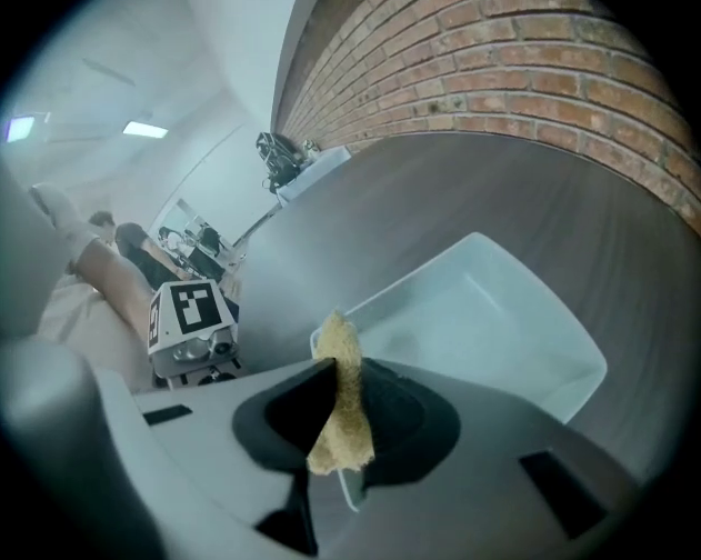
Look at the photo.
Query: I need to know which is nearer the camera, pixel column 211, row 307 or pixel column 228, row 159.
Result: pixel column 211, row 307
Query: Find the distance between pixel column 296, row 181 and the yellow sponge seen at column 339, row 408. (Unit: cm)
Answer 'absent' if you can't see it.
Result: approximately 123.0 centimeters
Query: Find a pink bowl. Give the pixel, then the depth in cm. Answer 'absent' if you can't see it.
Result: absent
